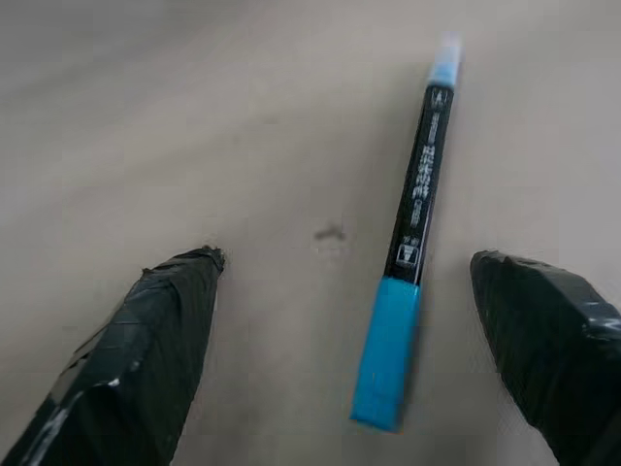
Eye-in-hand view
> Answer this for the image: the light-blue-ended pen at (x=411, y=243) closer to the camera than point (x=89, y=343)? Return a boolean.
false
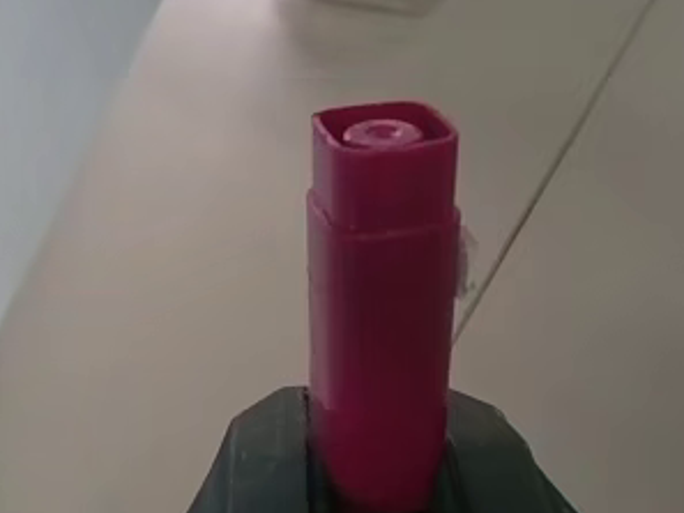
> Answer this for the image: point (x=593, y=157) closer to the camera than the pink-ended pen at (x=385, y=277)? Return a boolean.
false
